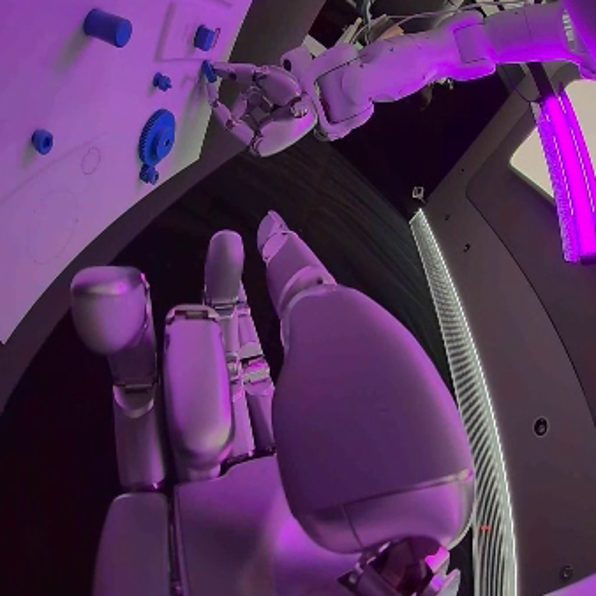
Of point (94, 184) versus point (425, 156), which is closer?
point (94, 184)

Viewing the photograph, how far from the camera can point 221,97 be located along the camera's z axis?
14.05 inches

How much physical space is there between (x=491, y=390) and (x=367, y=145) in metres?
2.270

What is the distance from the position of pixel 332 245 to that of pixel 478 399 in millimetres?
1242

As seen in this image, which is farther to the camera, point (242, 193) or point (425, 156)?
point (425, 156)

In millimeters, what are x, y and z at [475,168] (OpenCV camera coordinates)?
(1988, -1197, 2111)

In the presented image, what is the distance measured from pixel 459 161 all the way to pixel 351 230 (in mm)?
2022

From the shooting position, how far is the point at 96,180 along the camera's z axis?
183mm

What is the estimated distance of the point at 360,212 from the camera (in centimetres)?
198.8

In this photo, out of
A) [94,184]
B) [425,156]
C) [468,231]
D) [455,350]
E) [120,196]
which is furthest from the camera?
[425,156]

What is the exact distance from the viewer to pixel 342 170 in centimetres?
234.9

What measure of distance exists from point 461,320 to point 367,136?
1.830 meters

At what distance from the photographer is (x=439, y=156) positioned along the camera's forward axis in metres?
2.406

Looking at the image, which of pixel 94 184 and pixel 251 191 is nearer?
pixel 94 184

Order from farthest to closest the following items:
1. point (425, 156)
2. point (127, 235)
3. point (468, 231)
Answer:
point (425, 156)
point (468, 231)
point (127, 235)

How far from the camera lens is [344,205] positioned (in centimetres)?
186.8

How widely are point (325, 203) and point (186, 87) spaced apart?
1.489 meters

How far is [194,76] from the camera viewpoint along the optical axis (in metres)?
0.250

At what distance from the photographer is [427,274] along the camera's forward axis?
2.215 m

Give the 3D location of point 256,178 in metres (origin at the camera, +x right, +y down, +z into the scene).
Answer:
(-0.236, -0.553, 1.302)

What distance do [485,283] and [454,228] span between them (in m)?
0.756

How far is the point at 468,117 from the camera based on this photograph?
2.160m

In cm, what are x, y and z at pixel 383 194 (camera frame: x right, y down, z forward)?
(100.8, -98.4, 262.1)
